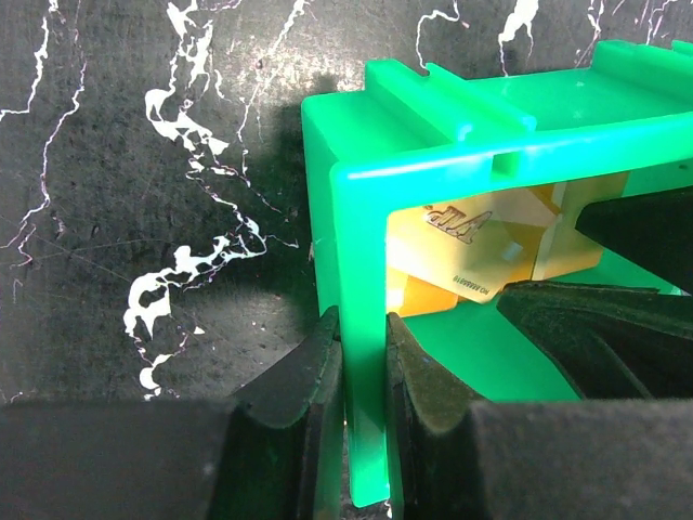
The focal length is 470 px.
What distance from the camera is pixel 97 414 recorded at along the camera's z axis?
34 millimetres

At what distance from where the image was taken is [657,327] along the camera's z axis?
0.116 meters

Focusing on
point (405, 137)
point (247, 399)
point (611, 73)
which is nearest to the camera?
point (247, 399)

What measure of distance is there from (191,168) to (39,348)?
0.089 m

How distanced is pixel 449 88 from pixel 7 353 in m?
0.182

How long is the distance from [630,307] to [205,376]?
0.535ft

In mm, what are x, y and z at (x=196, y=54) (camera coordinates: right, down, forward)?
(-52, -72, 166)

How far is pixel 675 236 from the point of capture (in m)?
0.170

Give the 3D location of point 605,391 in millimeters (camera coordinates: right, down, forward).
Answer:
(81, 41, 141)

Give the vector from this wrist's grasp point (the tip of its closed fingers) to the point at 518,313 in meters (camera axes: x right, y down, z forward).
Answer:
(0.054, -0.001, 0.010)

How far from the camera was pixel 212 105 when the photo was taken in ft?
0.566

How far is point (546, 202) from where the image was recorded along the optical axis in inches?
7.54

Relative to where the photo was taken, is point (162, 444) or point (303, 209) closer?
point (162, 444)

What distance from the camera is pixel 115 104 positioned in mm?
164

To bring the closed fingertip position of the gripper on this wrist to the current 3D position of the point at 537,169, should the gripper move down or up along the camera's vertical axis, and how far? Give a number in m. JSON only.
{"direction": "up", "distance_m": 0.038}

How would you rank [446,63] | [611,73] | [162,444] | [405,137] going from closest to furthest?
[162,444]
[405,137]
[611,73]
[446,63]

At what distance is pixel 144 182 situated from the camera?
17.4 cm

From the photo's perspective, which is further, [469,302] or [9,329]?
[469,302]

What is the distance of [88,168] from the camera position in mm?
168

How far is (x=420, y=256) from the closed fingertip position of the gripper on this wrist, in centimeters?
4.4

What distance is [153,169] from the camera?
0.174m

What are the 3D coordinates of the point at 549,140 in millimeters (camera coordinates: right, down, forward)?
(41, -24, 93)

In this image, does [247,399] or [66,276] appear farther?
[66,276]

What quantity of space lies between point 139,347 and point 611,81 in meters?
0.201

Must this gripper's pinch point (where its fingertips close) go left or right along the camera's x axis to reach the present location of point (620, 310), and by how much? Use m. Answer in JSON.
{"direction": "right", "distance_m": 0.071}

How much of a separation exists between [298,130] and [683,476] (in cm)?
17.1

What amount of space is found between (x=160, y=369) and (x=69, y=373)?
33 mm
